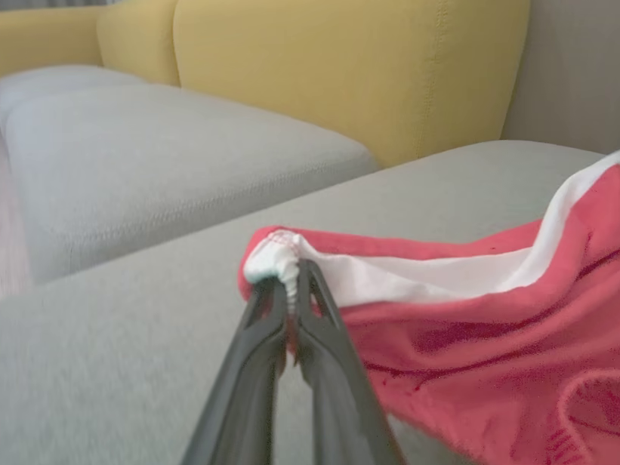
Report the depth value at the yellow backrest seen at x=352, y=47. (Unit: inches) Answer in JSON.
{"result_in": 28.7}
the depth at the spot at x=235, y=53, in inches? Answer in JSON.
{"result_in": 41.7}
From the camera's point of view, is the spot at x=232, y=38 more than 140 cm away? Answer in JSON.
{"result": false}
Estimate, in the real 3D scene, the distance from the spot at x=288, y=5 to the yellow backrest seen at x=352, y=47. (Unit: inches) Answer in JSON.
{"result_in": 9.1}
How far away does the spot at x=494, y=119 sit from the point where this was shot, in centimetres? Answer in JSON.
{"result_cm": 79.0}
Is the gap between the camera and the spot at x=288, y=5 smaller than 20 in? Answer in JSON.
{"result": false}
